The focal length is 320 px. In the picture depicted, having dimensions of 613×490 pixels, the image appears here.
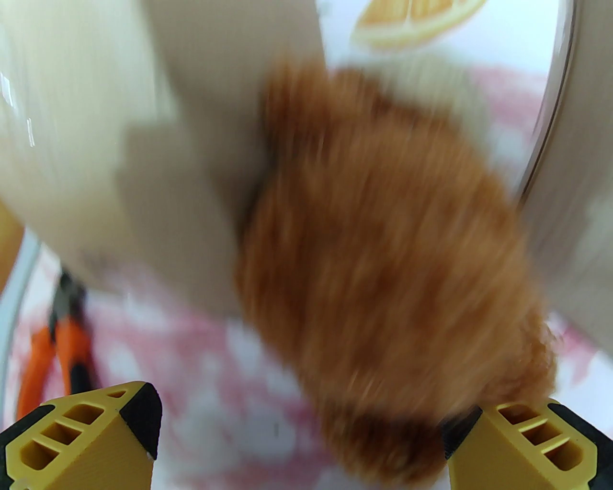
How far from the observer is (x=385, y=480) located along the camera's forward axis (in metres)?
0.091

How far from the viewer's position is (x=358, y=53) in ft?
1.163

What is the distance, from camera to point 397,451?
91mm

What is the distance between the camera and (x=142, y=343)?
6.07 inches

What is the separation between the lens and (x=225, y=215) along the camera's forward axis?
0.291ft

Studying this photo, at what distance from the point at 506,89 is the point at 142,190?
15.11 inches

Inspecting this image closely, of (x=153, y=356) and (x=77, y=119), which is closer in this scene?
(x=77, y=119)

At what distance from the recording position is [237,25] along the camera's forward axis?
7.2cm

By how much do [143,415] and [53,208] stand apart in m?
0.082

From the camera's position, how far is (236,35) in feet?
0.239

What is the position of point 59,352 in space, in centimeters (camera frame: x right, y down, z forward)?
(-13.5, 6.0, 13.4)

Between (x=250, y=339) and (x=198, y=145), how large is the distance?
0.340 feet

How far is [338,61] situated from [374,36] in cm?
6.1

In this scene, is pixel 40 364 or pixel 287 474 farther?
pixel 40 364

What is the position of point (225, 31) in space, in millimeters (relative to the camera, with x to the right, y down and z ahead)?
(-19, -56, 68)

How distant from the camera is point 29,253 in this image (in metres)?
0.239

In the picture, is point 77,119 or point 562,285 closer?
point 77,119
